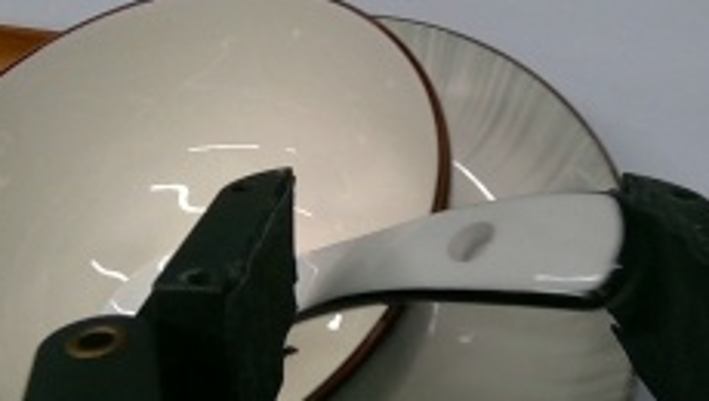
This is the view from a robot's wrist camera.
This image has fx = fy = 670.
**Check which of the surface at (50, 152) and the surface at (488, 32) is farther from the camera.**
In this photo, of the surface at (50, 152) and the surface at (488, 32), the more distant one is the surface at (488, 32).

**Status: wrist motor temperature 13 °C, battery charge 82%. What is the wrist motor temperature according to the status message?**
The wrist motor temperature is 13 °C.

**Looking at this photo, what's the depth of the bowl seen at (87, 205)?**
In camera coordinates, the bowl seen at (87, 205) has a depth of 16.7 centimeters.

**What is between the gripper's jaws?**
A glossy white handle

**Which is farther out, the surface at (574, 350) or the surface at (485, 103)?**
Of the surface at (574, 350) and the surface at (485, 103), the camera is farther from the surface at (485, 103).

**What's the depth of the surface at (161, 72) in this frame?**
Relative to the camera, the surface at (161, 72) sits at a depth of 16.5 centimeters.

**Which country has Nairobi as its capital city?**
Nairobi is the capital of Kenya.

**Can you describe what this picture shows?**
A dark gripper is around a white handle with an oval mark, in front of a cream dish with a brown rim and another pale dish.

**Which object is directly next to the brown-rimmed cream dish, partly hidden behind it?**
Another pale, round dish

